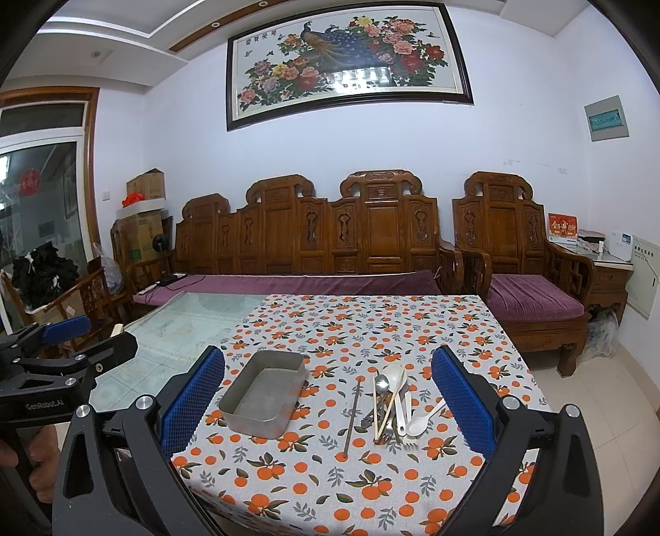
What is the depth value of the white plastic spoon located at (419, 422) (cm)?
37.7

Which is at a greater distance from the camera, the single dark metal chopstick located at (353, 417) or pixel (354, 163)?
pixel (354, 163)

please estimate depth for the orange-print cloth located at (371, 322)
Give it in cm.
76.4

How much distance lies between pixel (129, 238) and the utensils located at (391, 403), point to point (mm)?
2278

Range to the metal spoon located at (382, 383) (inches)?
18.6

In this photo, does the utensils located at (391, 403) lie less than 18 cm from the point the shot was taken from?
no

